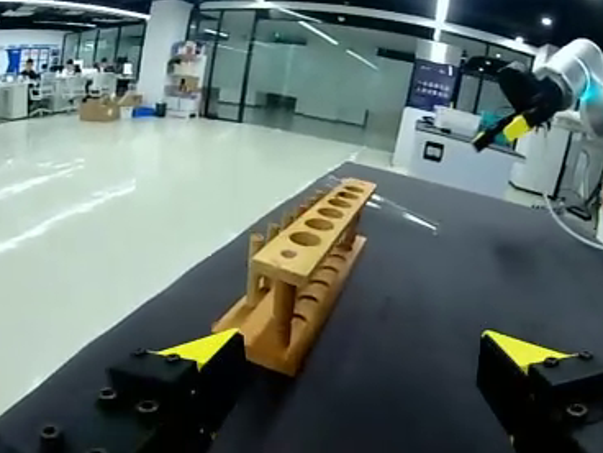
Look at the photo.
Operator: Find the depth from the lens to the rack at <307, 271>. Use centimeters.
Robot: Roughly 20 centimeters from the viewpoint.
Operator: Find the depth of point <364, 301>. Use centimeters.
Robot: 33 centimeters or so.
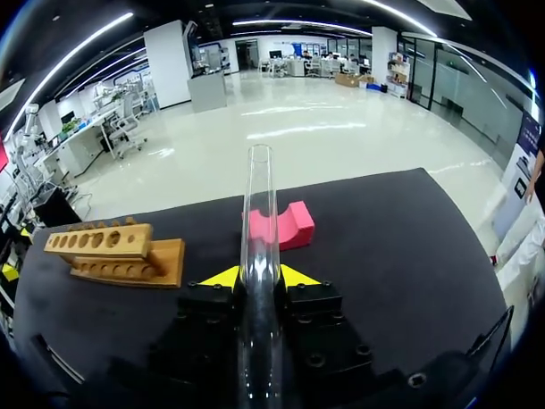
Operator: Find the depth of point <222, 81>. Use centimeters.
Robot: Roughly 289 centimeters from the viewpoint.
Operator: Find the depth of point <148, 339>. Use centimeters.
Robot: 14 centimeters or so.
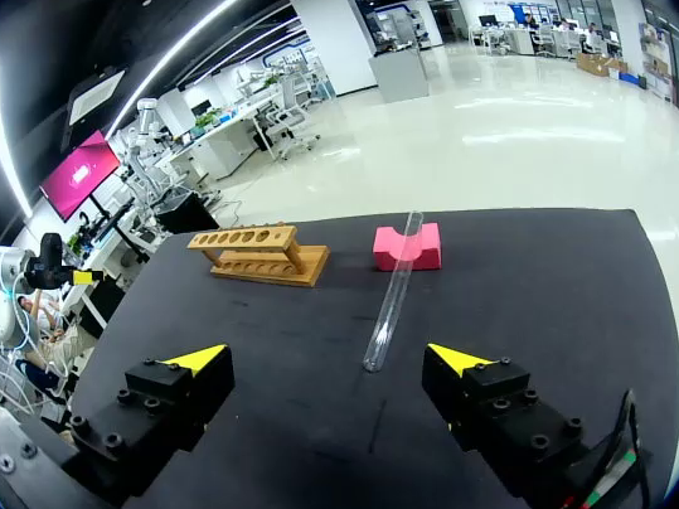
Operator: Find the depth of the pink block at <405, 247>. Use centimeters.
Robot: Roughly 32 centimeters from the viewpoint.
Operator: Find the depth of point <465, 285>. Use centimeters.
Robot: 28 centimeters or so.
